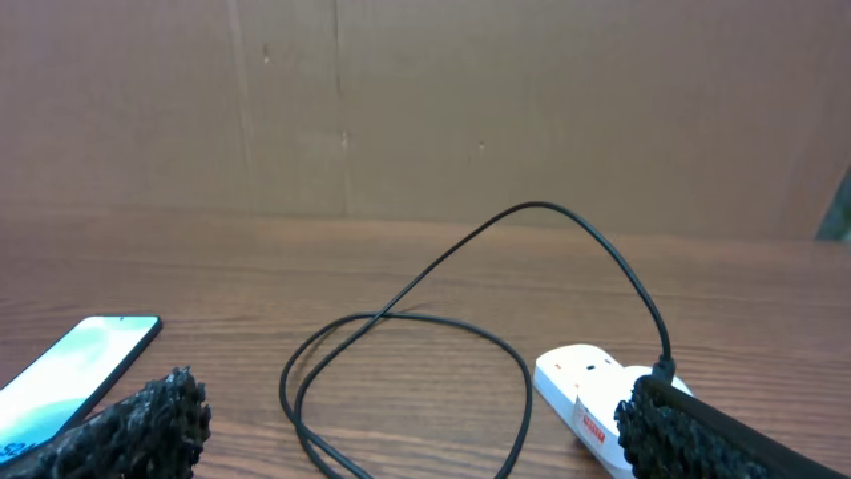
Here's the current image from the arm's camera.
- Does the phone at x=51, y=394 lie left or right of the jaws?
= left
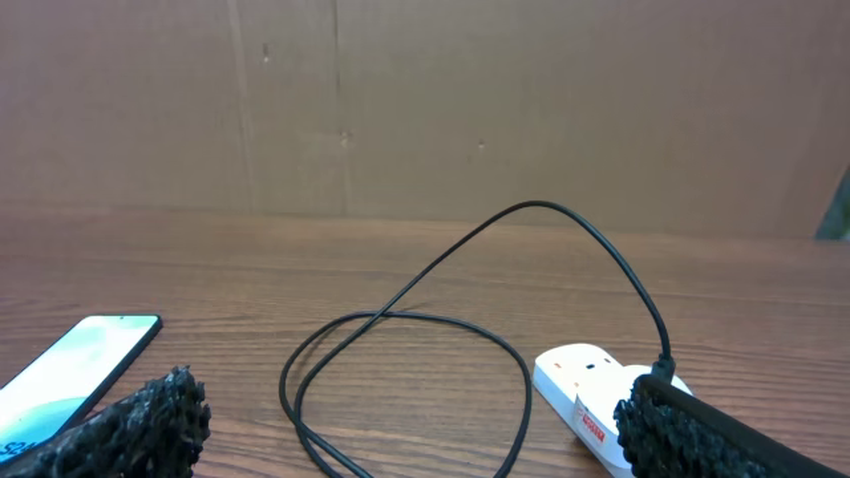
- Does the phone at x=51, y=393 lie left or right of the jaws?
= left
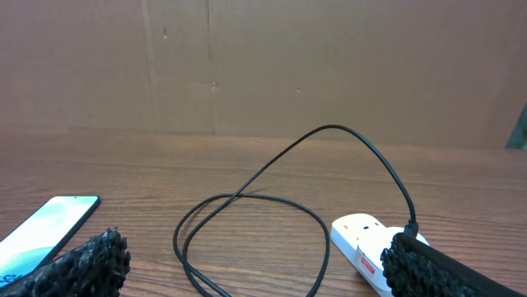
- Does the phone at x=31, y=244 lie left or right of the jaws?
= left
